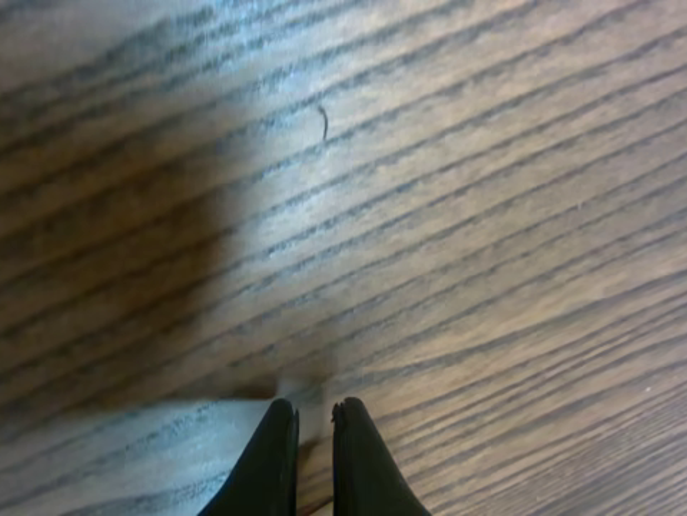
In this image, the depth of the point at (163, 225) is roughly 9 centimeters.
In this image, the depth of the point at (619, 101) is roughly 12 centimeters.
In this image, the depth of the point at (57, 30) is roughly 7 centimeters.
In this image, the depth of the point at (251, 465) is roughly 7 centimeters.
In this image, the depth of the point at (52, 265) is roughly 8 centimeters.
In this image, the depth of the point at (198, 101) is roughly 8 centimeters.
